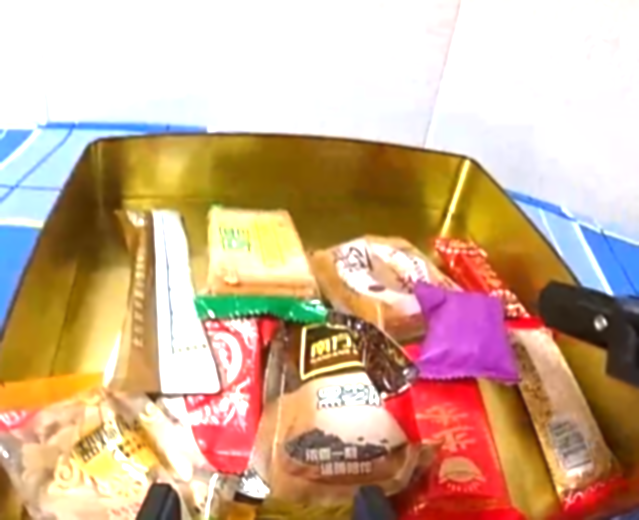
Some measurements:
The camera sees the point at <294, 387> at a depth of 0.191m.
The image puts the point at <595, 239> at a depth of 0.410m.
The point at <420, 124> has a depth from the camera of 0.458m.
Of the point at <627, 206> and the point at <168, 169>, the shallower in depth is the point at <168, 169>.
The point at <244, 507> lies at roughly 0.151m from the camera.
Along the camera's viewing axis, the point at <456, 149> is 0.470m out.
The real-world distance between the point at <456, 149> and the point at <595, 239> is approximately 0.158m.
